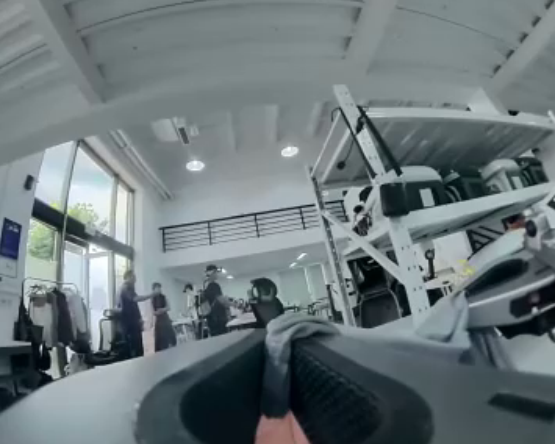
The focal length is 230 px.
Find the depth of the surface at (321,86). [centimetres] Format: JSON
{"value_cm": 156}

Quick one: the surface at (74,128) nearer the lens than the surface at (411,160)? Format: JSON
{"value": false}

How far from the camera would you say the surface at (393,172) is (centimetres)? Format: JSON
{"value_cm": 69}

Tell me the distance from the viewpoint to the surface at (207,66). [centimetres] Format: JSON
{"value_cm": 143}

